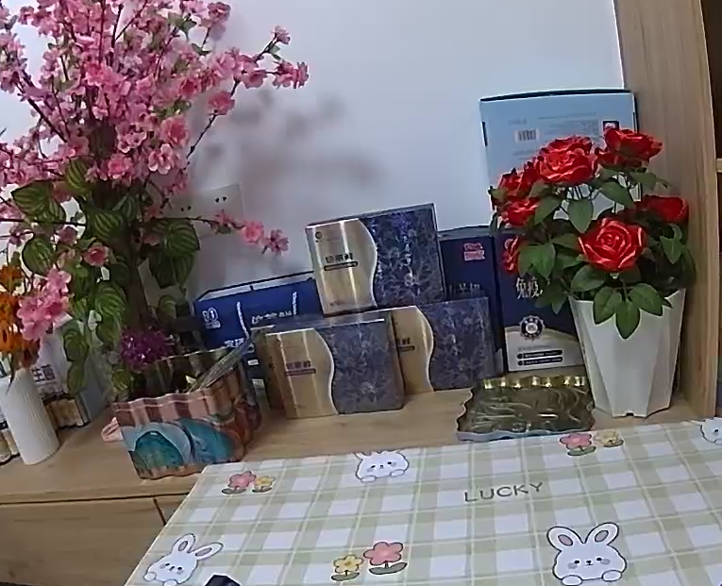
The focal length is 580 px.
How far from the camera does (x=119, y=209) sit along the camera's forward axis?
0.994m

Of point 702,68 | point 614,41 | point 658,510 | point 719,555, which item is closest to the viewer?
point 719,555

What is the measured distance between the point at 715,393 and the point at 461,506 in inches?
16.34

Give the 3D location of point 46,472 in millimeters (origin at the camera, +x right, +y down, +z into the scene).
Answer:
(-670, 325, 1043)

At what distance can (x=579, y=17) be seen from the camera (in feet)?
3.159

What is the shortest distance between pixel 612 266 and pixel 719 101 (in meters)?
0.545

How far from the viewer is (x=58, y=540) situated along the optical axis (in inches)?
38.34

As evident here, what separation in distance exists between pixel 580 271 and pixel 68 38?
3.085 feet

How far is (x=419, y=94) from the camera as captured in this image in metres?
1.058

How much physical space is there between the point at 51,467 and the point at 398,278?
806 millimetres

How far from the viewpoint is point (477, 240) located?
990mm

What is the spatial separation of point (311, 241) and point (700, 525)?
720 mm

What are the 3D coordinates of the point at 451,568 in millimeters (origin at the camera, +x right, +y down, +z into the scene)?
(82, 263, 509)

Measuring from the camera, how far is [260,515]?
0.673 meters

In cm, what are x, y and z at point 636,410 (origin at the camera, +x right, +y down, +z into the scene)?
(40.2, 16.5, 77.0)

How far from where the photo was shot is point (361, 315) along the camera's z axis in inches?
38.57

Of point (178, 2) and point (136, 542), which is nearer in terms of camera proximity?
point (136, 542)

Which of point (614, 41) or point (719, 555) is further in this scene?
point (614, 41)

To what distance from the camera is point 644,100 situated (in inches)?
34.33

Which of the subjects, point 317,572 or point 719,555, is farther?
point 317,572

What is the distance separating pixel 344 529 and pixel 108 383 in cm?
78.0

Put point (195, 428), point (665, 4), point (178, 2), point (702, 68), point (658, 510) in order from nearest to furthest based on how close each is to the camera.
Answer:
point (658, 510) → point (702, 68) → point (665, 4) → point (195, 428) → point (178, 2)

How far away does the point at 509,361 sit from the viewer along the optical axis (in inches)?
40.45
